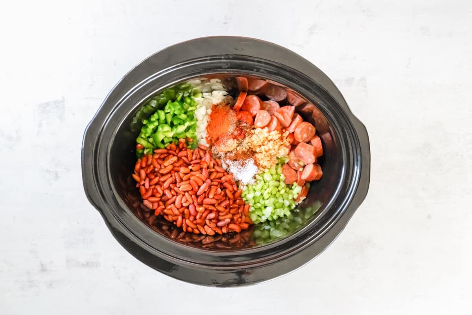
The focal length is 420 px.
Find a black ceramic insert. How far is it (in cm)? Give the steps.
Position in the image: (256, 239)
Opposite edges: (84, 164), (367, 166)
Span in the image = sqrt((367 - 84)^2 + (166 - 164)^2) = 283 px
True span: about 32.9 cm
Distance from the camera = focal length * true span / span in the image = 420 * 32.9 / 283 = 48.8 cm
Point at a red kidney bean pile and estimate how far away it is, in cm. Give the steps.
Position in the image: (191, 189)
Opposite edges: (138, 159), (250, 224)
Span in the image = sqrt((250 - 138)^2 + (224 - 159)^2) = 129 px
True span: about 16.6 cm
Distance from the camera = focal length * true span / span in the image = 420 * 16.6 / 129 = 54.0 cm
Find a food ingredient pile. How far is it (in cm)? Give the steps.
Position in the image: (223, 157)
Opposite edges: (137, 154), (319, 156)
Span in the image = sqrt((319 - 137)^2 + (156 - 154)^2) = 182 px
True span: about 23.5 cm
Distance from the camera = focal length * true span / span in the image = 420 * 23.5 / 182 = 54.2 cm
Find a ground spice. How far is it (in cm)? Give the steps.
Position in the image: (221, 122)
Opposite edges: (213, 142), (227, 105)
Span in the image = sqrt((227 - 213)^2 + (142 - 105)^2) = 40 px
True span: about 5.1 cm
Distance from the camera = focal length * true span / span in the image = 420 * 5.1 / 40 = 53.5 cm
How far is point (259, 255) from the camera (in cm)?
49.6
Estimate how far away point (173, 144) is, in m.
0.545
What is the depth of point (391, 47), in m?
0.584
